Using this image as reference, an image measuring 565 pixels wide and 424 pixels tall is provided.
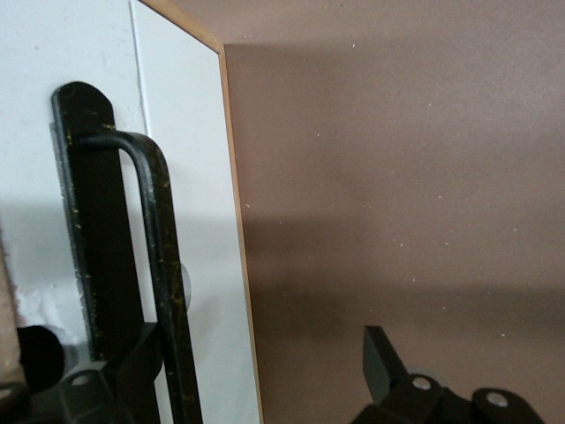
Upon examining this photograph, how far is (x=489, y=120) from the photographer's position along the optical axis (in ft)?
0.778

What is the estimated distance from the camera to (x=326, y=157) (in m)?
0.272

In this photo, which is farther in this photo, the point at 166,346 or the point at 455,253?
the point at 455,253

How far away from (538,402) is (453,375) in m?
0.058

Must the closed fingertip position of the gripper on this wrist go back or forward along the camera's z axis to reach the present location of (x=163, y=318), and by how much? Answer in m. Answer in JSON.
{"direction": "back", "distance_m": 0.025}

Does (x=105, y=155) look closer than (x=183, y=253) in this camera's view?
Yes

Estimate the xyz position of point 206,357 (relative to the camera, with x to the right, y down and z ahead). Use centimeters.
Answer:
(-5.3, 9.5, 23.0)

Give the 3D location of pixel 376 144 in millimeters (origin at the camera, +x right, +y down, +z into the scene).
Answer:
(69, -54, 260)

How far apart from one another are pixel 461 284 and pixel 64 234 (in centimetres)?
25.6

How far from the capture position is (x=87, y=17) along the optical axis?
147 mm

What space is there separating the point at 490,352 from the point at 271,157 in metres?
0.227

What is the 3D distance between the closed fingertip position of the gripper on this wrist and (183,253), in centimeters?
8.1

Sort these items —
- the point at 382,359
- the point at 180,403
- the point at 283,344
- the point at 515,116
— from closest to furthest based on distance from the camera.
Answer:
the point at 382,359
the point at 180,403
the point at 515,116
the point at 283,344

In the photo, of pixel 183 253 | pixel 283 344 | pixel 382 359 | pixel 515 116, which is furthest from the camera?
pixel 283 344

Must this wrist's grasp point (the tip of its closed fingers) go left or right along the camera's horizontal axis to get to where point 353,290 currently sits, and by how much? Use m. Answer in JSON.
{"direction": "right", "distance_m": 0.066}

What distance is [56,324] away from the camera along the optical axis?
12.9 centimetres

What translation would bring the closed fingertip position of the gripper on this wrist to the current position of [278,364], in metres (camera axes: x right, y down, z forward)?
(0.004, 0.072, 0.144)

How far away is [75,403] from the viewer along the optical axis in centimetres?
9.3

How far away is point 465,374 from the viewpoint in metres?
0.264

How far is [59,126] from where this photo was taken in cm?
13.0

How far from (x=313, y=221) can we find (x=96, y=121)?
6.99 inches

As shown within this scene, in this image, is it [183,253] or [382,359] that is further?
[183,253]

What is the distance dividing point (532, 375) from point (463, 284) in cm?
8.2

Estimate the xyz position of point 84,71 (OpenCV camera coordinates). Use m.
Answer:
(-0.086, -0.061, 0.144)

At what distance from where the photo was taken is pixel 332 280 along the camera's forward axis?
284 mm

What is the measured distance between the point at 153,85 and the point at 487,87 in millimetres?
219

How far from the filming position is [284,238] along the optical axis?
0.290 metres
